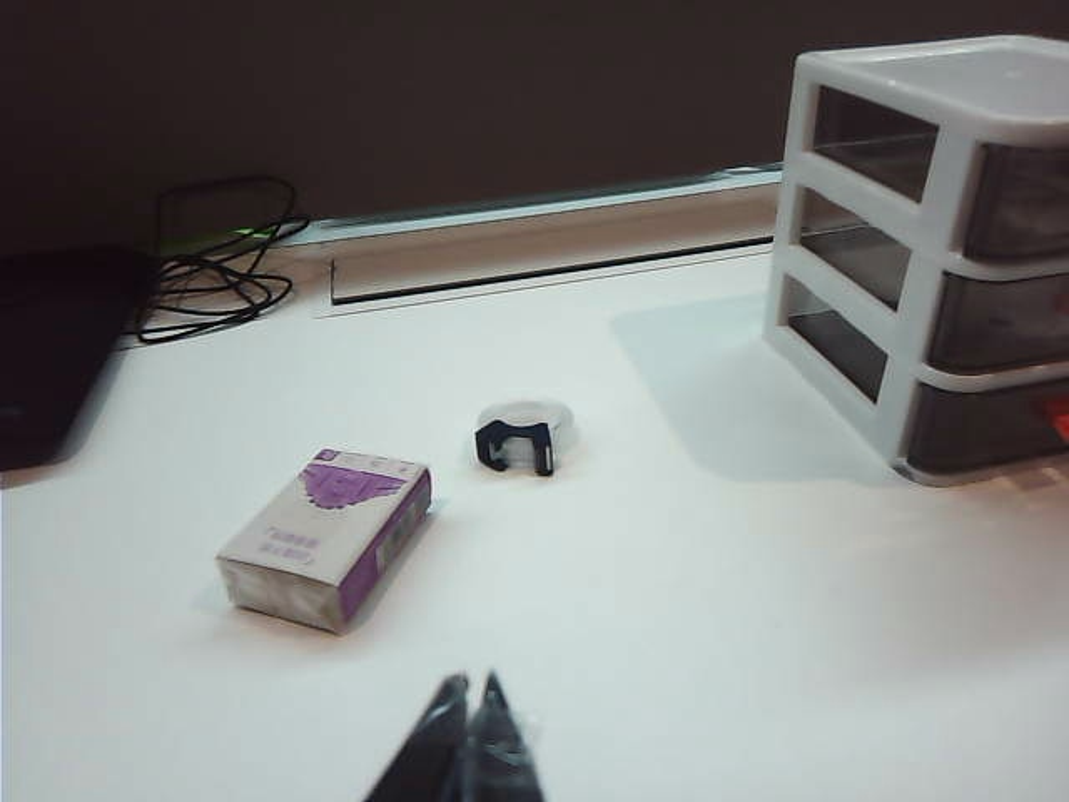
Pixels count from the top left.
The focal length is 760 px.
1. Jaw opening for the white-and-purple box (inches)? Roughly is fine. Just the number.
3
